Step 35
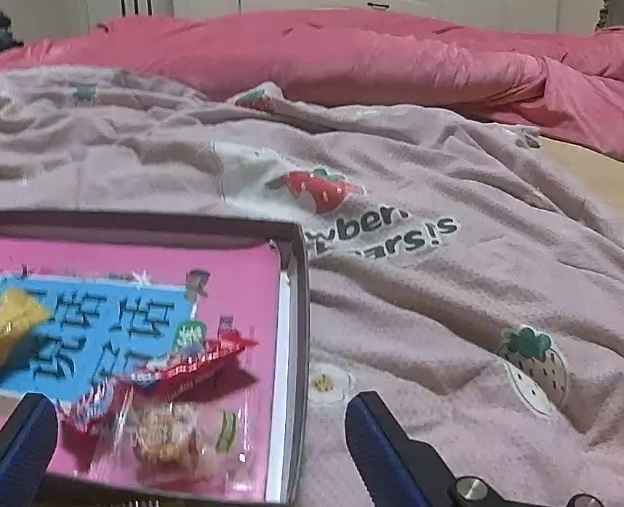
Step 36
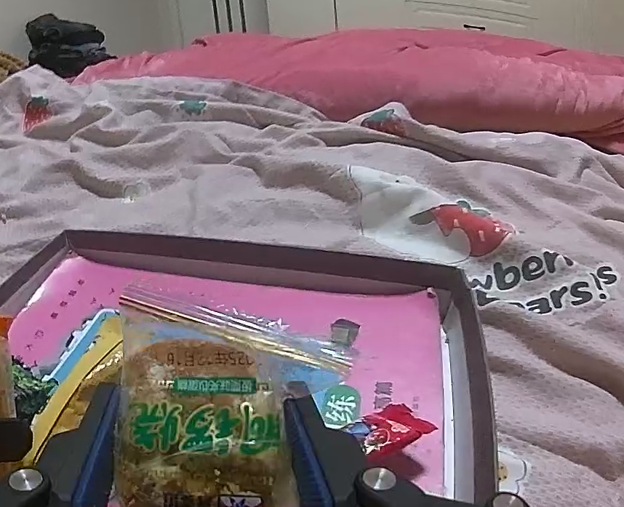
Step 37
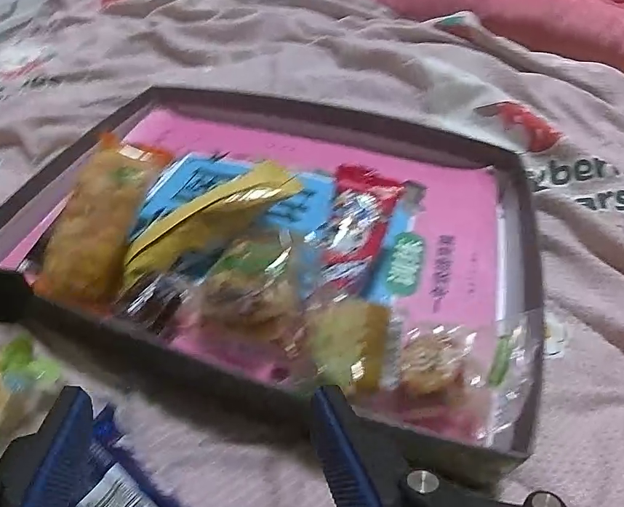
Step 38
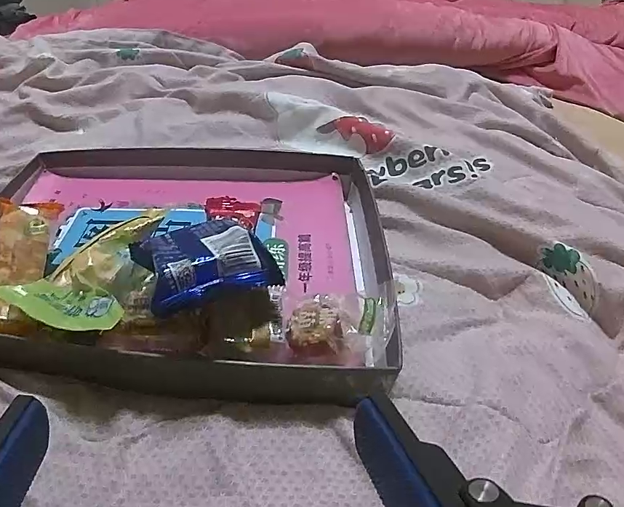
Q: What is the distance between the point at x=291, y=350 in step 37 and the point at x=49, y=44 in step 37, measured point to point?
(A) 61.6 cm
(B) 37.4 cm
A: (A)
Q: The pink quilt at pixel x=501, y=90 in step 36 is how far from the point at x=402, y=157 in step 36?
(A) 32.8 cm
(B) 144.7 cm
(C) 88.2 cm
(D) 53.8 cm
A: (A)
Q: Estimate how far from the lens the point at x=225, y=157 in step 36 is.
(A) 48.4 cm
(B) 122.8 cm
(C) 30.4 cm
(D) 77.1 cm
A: (A)
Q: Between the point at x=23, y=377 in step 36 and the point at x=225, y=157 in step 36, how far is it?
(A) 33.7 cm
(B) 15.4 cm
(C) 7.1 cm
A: (A)
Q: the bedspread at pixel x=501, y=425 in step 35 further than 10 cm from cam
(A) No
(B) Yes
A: (B)
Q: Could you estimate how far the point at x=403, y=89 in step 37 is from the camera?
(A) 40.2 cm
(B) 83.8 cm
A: (A)
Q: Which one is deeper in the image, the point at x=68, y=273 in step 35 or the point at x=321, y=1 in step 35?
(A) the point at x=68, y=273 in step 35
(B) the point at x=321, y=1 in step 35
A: (B)
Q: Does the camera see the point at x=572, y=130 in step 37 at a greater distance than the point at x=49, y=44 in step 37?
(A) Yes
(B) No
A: (B)
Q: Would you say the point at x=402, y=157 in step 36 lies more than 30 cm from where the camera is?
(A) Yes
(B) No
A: (A)
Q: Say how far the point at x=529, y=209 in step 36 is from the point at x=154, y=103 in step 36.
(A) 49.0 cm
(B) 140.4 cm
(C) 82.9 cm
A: (A)
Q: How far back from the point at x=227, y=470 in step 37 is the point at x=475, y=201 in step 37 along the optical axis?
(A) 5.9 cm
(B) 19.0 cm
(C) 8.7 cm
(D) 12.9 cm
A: (D)
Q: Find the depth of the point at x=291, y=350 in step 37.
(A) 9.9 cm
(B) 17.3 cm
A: (B)
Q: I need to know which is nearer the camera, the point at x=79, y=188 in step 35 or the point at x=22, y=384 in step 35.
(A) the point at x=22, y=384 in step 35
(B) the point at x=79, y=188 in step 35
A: (A)
